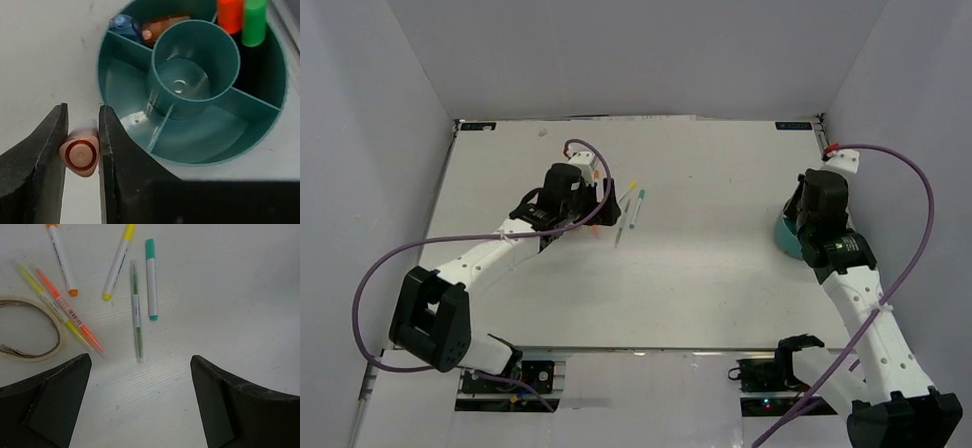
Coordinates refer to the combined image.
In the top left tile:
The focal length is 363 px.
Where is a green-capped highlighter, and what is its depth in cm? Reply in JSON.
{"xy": [254, 20], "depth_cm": 26.7}
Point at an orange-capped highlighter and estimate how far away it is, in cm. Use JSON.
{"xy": [230, 6], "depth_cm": 27.6}
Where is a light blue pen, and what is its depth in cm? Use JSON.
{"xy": [124, 23], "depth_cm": 28.1}
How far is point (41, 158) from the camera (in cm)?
9.1
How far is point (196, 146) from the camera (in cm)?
33.2
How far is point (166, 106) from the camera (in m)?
0.30
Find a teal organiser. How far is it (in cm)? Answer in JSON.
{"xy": [200, 160], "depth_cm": 32.2}
